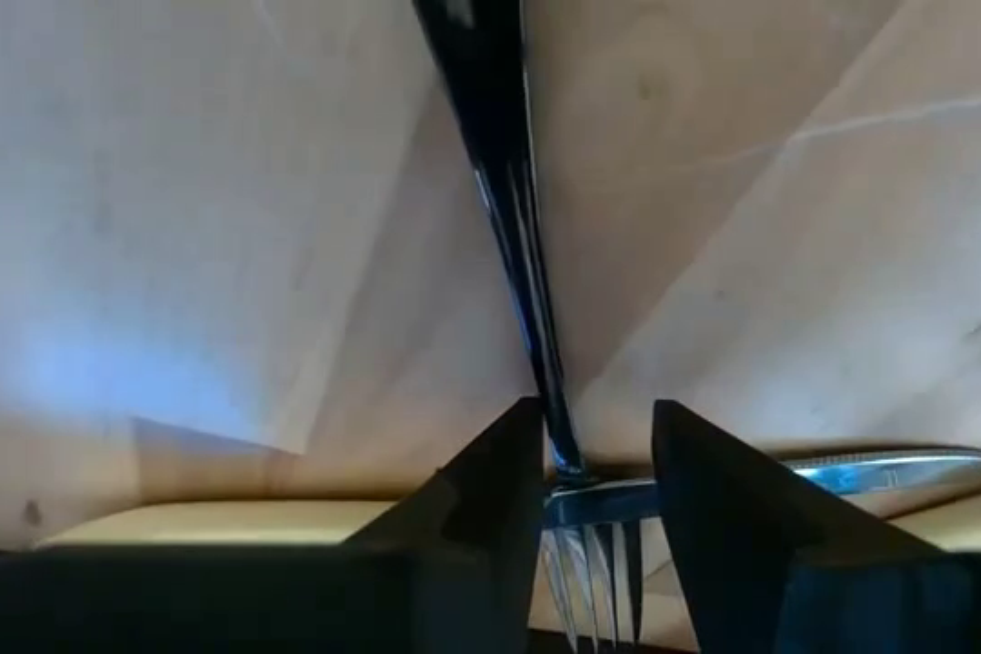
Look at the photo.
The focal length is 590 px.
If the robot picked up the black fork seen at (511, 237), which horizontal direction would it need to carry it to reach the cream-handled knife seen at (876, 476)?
Right
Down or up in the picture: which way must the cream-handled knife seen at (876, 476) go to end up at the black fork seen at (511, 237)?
Up
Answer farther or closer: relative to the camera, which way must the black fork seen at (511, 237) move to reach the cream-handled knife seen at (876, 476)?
Farther
